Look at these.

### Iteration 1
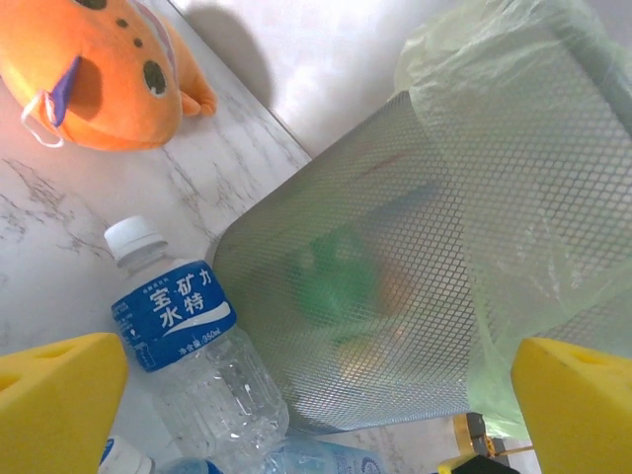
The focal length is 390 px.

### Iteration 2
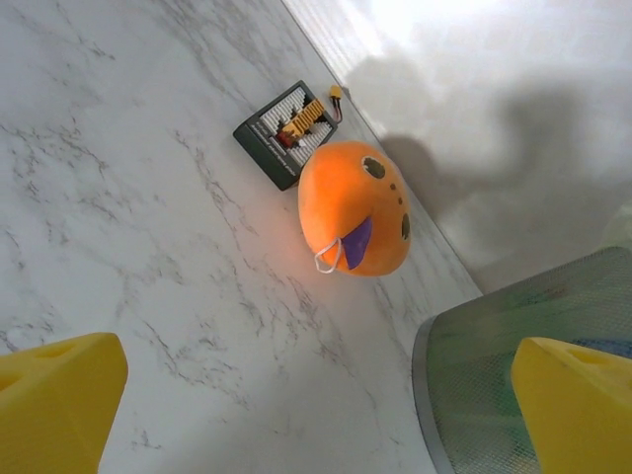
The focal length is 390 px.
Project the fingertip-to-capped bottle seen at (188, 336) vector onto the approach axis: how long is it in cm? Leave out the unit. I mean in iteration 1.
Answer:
9.0
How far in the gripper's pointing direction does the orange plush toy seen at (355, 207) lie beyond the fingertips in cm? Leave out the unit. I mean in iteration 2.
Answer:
18.9
